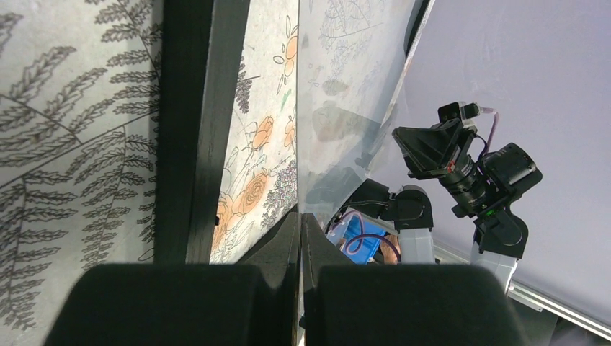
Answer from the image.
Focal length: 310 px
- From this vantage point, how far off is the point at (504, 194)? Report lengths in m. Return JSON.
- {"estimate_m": 0.489}
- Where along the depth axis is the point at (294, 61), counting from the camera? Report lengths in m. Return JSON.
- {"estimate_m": 0.158}
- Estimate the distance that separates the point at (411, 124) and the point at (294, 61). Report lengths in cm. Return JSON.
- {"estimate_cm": 67.8}
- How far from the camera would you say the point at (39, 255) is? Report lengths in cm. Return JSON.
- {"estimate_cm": 7.5}
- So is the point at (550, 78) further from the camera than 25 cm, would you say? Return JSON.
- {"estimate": true}
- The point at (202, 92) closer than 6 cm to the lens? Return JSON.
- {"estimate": false}
